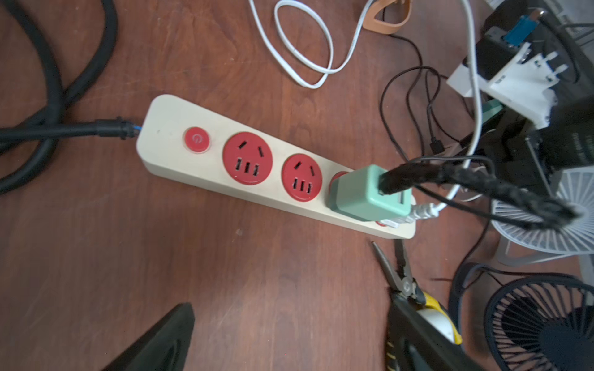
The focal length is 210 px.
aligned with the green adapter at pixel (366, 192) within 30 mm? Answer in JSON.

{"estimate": false}

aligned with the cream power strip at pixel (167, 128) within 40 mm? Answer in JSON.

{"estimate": false}

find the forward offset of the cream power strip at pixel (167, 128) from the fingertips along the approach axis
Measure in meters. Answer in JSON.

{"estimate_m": 0.069}

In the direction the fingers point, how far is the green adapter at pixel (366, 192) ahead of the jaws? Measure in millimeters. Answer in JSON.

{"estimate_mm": 55}

